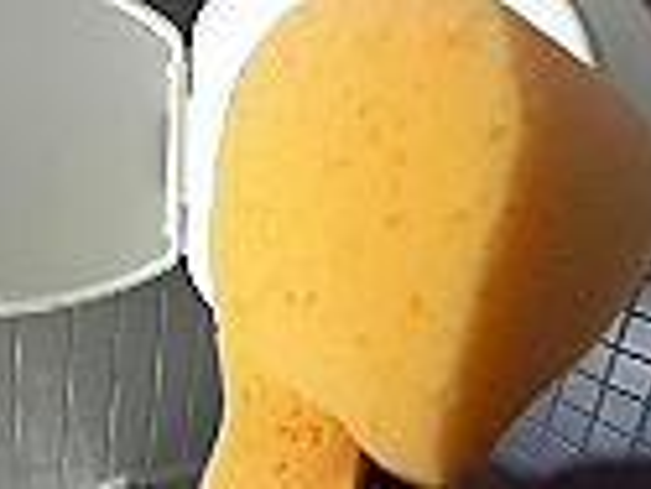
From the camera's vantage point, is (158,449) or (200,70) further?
(158,449)

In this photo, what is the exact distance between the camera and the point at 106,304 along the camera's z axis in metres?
0.828

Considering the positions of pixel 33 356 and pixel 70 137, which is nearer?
pixel 70 137

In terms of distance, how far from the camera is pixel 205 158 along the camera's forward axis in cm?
50.8

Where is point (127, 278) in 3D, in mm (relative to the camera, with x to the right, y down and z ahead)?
(-229, 39, 528)

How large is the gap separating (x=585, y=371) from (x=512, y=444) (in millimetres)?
172

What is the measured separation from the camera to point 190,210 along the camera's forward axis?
536mm

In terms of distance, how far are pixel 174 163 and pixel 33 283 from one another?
19.8 cm

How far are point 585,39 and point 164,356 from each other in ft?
3.003

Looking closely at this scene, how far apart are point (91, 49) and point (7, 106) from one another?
10.3 cm

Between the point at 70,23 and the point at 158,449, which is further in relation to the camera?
the point at 158,449

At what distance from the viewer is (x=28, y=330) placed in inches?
29.92

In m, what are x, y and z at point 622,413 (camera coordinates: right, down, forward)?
(0.385, 0.220, 0.580)

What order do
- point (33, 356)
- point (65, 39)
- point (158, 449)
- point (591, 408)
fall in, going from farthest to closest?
1. point (158, 449)
2. point (33, 356)
3. point (591, 408)
4. point (65, 39)

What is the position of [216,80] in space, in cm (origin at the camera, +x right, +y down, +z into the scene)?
(-11.7, -17.6, 48.9)

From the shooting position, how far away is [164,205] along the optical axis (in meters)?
0.547

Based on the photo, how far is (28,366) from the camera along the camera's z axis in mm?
773

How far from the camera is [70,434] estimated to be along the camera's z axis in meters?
0.847

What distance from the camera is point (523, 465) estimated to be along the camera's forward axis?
687mm

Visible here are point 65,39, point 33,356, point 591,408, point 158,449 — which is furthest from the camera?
point 158,449

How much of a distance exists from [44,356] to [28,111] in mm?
490

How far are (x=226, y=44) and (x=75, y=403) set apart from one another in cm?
71.5

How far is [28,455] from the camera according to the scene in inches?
31.73
